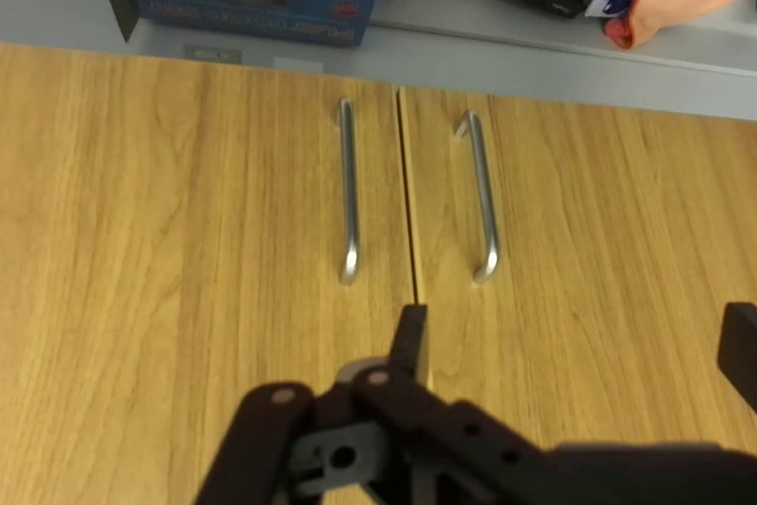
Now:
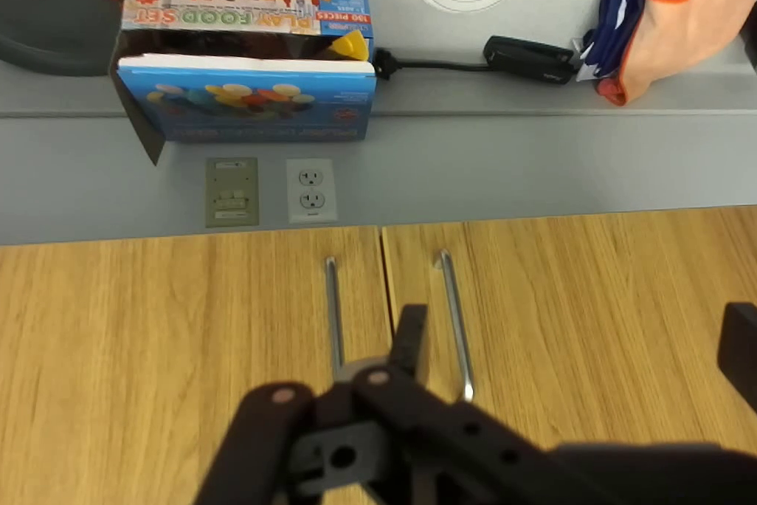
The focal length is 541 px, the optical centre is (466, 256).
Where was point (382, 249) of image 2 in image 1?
[398, 108]
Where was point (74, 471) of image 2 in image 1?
[29, 295]
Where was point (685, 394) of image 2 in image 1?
[708, 296]
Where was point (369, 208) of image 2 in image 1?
hidden
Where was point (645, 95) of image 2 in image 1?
[652, 42]
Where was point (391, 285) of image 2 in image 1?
[407, 146]
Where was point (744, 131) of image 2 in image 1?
[744, 91]
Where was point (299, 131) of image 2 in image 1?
[290, 24]
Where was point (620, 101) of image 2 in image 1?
[626, 44]
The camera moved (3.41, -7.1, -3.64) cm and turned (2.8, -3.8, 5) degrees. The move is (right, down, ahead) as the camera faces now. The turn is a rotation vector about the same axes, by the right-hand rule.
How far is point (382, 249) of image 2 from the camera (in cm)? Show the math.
In image 1: (398, 108)
Lens distortion: small
With the camera's turn undone = (398, 108) rotated by (-2.8, 3.8, -5) degrees = (424, 142)
Parallax in y = 142 - 249 = -107 px
Pixels from centre = 142 - 256 = -114 px
Depth = (focal length * move down - pixels from centre * move ahead) / parallax = (541 * (-7.1) - (-114) * (-3.64)) / (-107) = (-3841.1 - 414.96) / (-107) = -4256.06 / (-107) = 39.8 cm
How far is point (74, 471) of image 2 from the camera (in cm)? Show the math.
In image 1: (29, 295)
Lens distortion: small
With the camera's turn undone = (29, 295) rotated by (-2.8, 3.8, -5) degrees = (89, 354)
Parallax in y = 354 - 471 = -117 px
Pixels from centre = 354 - 256 = 98 px
Depth = (focal length * move down - pixels from centre * move ahead) / parallax = (541 * (-7.1) - 98 * (-3.64)) / (-117) = (-3841.1 - (-356.72)) / (-117) = -3484.38 / (-117) = 29.8 cm
